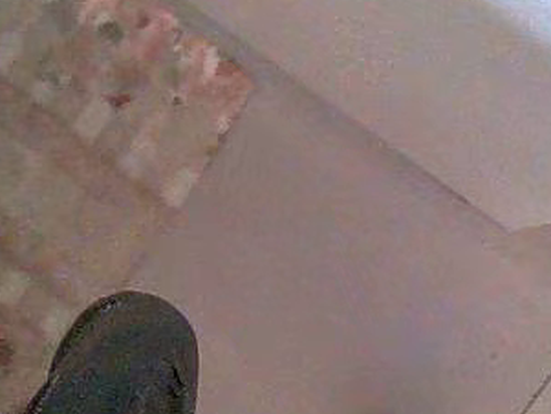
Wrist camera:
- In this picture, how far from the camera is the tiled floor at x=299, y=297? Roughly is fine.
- about 25 inches
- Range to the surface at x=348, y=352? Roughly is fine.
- about 25 inches
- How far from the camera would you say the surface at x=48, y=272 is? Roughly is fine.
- about 26 inches
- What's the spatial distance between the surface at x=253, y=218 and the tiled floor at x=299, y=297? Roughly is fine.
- about 3 inches
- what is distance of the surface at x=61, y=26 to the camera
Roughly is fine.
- about 26 inches
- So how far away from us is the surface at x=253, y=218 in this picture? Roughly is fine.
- about 26 inches
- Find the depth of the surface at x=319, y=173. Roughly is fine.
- about 26 inches
